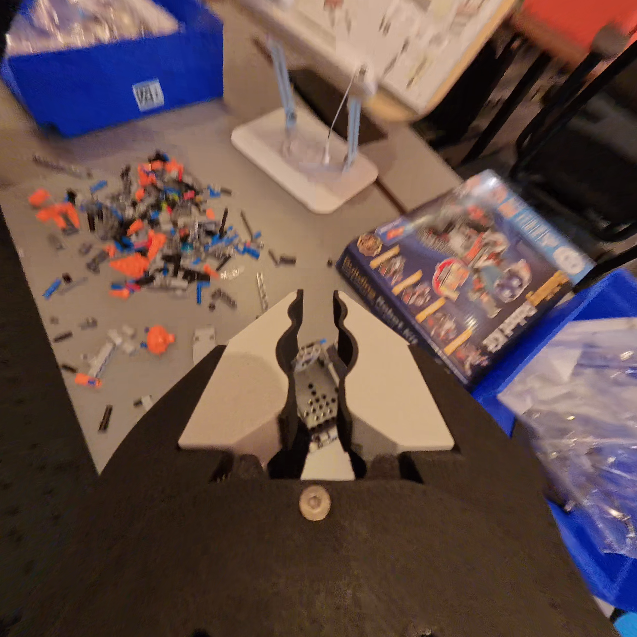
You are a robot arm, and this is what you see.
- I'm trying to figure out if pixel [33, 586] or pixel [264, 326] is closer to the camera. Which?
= pixel [264, 326]
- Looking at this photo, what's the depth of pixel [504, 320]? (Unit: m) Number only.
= 0.33
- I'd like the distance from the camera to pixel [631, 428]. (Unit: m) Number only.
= 0.25
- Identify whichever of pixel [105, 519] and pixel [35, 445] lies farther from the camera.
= pixel [35, 445]
